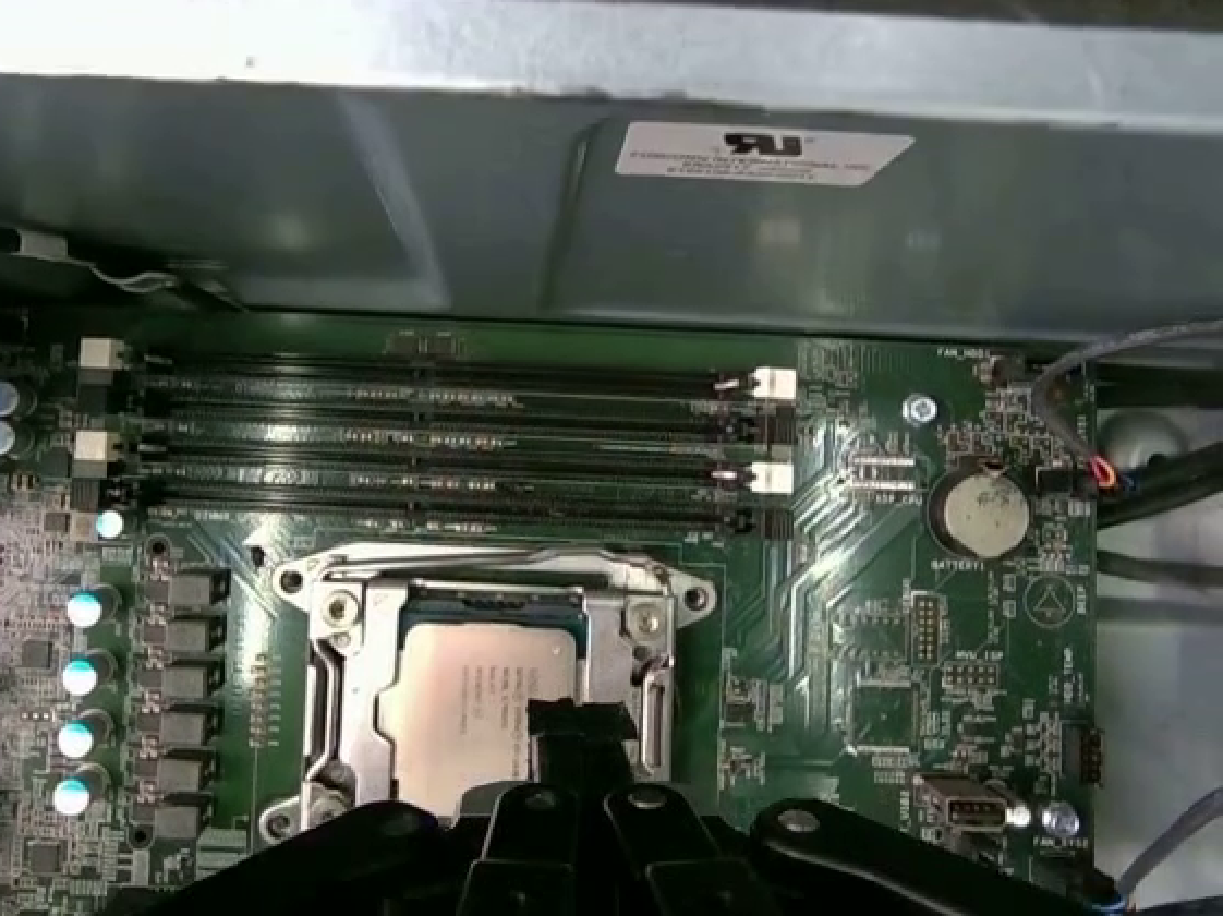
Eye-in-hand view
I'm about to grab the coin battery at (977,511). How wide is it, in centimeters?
2.2 centimeters
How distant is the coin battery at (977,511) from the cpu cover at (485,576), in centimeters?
11.5 centimeters
